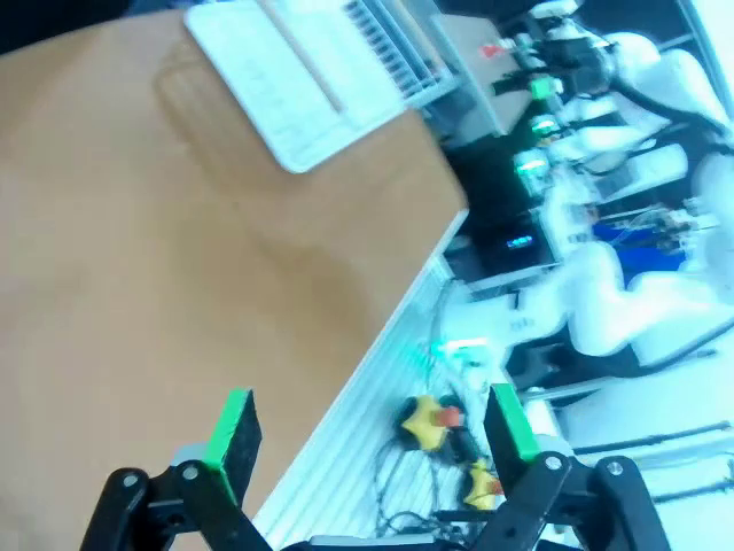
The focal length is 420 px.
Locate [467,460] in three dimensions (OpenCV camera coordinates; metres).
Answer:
(0.210, 0.374, 0.799)

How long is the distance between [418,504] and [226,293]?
54.5 cm

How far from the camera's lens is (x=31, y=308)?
10.60 inches

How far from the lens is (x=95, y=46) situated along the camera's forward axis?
361mm

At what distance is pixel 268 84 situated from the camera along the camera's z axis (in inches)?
22.45

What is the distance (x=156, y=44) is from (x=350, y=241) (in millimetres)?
393

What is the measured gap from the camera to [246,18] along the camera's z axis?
1.871 ft

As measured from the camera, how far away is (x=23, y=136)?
0.286 m

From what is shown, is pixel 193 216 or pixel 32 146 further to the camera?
pixel 193 216

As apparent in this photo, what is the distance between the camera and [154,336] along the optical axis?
1.161ft

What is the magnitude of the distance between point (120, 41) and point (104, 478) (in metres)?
0.483

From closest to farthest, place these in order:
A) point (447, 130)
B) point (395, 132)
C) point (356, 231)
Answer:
point (356, 231)
point (395, 132)
point (447, 130)

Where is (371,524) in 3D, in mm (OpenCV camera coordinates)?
(7, 396, 602)

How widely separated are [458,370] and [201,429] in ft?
1.996

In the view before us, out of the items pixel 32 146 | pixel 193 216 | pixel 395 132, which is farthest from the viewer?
pixel 395 132

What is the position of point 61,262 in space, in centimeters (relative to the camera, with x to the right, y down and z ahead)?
(-27.2, -1.7, 30.0)

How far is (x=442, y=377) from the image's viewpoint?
0.831 metres

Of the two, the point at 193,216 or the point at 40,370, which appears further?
the point at 193,216

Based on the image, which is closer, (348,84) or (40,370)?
(40,370)

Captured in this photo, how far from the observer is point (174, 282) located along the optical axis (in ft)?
1.268

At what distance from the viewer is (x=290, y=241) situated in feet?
1.705

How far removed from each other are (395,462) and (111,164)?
635 mm

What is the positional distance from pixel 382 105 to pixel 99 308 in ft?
2.204
